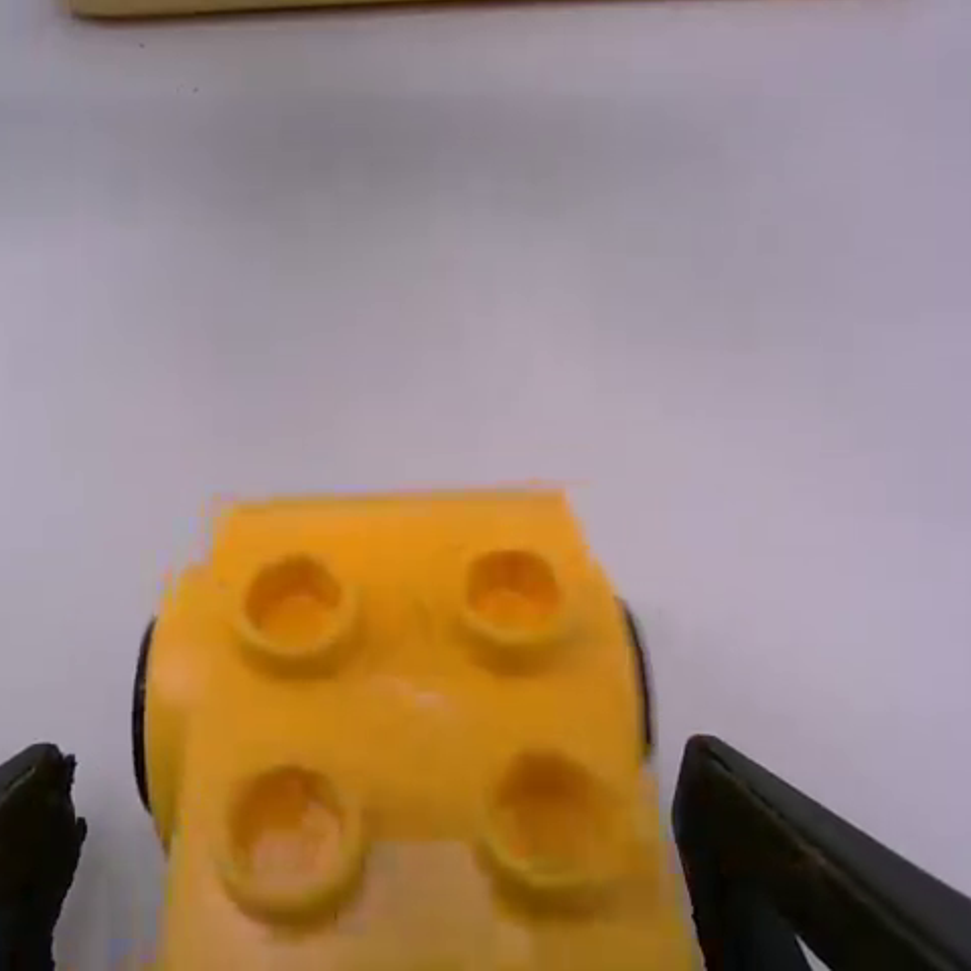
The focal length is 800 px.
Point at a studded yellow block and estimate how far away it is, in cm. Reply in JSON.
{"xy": [400, 783], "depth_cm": 6.6}
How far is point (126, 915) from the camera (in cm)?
10.1
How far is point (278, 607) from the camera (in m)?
0.077
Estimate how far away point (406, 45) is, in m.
0.279
